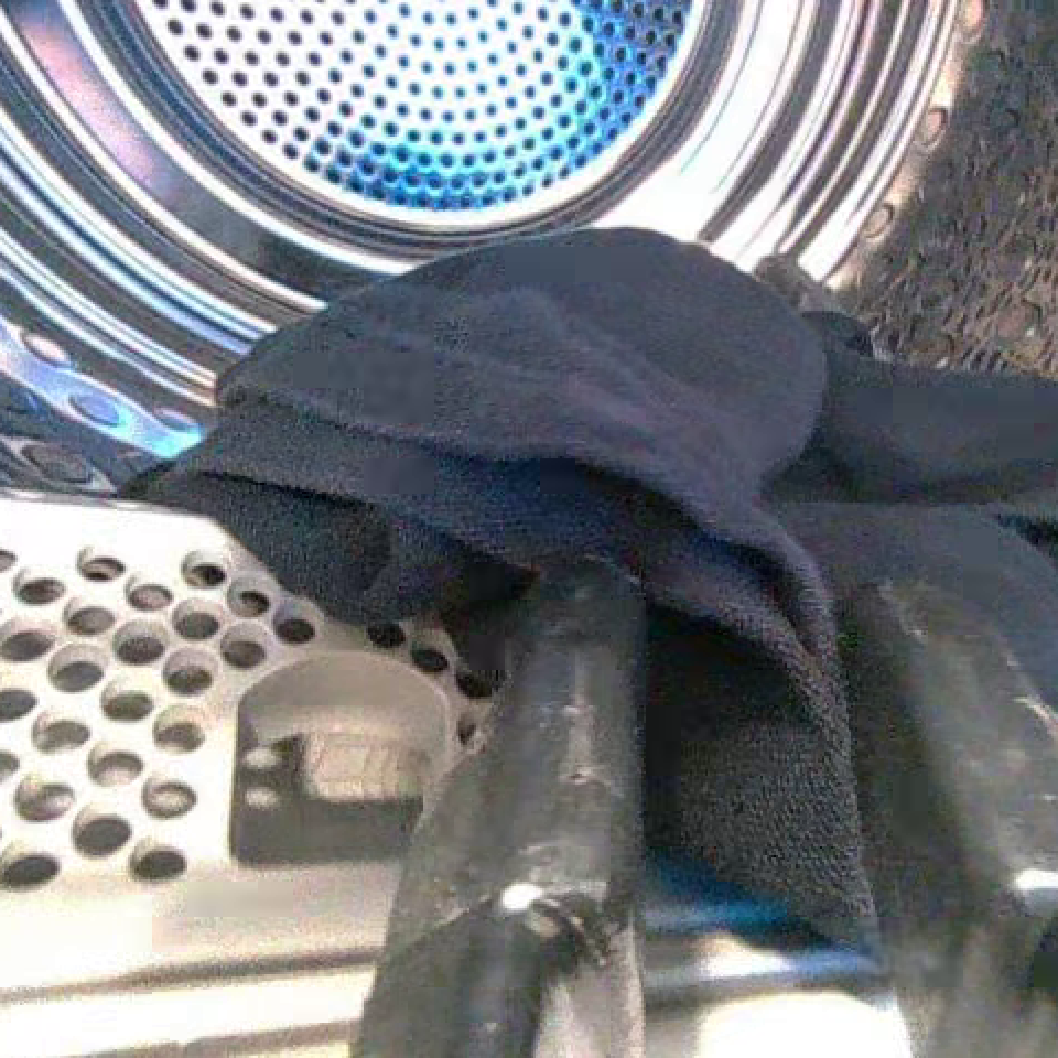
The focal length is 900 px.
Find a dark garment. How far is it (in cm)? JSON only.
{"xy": [510, 408], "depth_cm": 10.1}
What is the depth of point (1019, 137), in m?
0.453
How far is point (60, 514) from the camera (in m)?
0.115
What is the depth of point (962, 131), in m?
0.495
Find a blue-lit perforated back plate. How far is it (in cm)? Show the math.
Pixel: (428, 104)
Edges: (210, 105), (651, 105)
Apparent span = 651 − 210 = 441 px
Real span ≈ 26.0 cm
Distance = focal length × real span / apparent span = 900 × 26.0 / 441 = 53.1 cm
